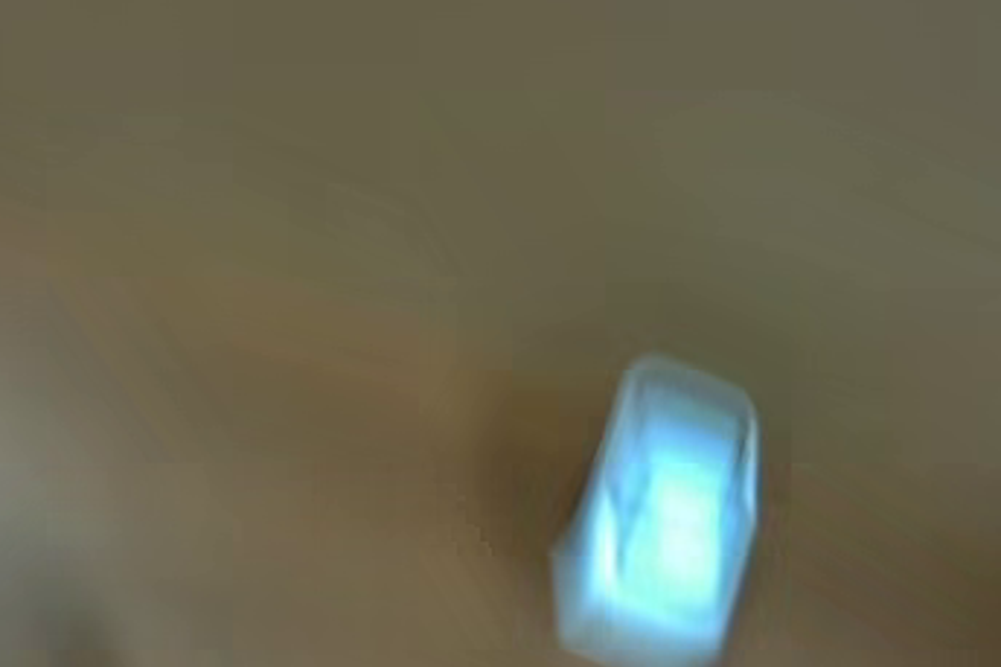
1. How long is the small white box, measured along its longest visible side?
Probably 199 mm.
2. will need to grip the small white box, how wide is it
That'd be about 107 mm.
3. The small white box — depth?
Close to 576 mm.
